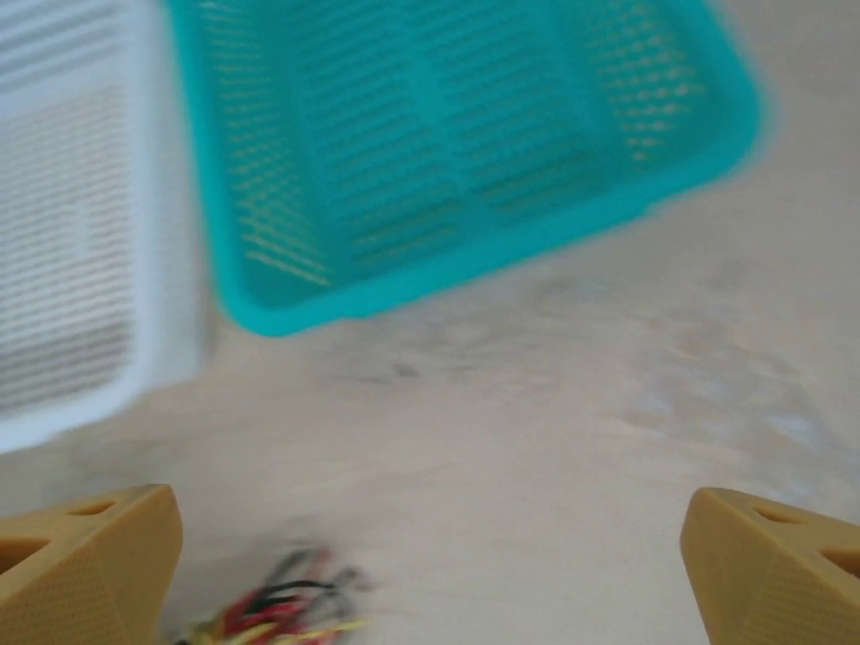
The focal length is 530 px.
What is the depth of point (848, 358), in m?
0.29
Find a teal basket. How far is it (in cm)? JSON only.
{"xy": [395, 148], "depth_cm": 37.0}
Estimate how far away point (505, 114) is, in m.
0.36
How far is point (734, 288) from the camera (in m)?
0.31
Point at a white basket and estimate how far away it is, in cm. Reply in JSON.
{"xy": [102, 323], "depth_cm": 38.1}
